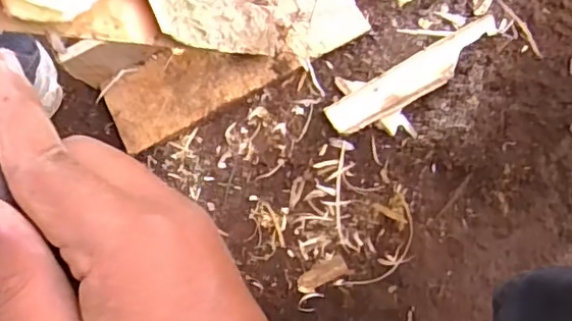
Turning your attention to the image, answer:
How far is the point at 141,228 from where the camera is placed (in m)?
0.166

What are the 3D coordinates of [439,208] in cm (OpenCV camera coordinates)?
(15.3, 4.8, 58.3)

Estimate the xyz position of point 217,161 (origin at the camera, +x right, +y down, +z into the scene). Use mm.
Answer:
(-72, 1, 616)

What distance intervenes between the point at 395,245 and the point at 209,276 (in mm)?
431

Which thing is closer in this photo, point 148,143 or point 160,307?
point 160,307

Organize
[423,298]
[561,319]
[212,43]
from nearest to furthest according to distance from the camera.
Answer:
[561,319], [212,43], [423,298]

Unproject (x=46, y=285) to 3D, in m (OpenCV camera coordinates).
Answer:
(-0.068, 0.036, 0.167)

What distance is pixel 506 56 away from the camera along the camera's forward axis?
24.17 inches

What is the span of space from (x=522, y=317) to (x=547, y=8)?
1.507 ft

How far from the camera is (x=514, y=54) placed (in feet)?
2.009

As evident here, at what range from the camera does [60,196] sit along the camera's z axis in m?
0.168

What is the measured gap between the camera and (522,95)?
603 millimetres

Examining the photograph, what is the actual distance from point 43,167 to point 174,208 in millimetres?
40

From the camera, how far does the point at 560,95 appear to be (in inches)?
23.95

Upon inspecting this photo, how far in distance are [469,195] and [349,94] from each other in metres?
0.158

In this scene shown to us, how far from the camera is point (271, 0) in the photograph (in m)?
0.635

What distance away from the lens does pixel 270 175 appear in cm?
61.0

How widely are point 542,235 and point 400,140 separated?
0.536 feet

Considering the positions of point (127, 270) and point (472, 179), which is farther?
point (472, 179)

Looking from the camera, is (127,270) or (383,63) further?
(383,63)

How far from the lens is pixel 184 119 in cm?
61.1

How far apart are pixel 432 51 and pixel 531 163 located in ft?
0.499

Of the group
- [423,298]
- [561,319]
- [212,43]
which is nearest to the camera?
[561,319]
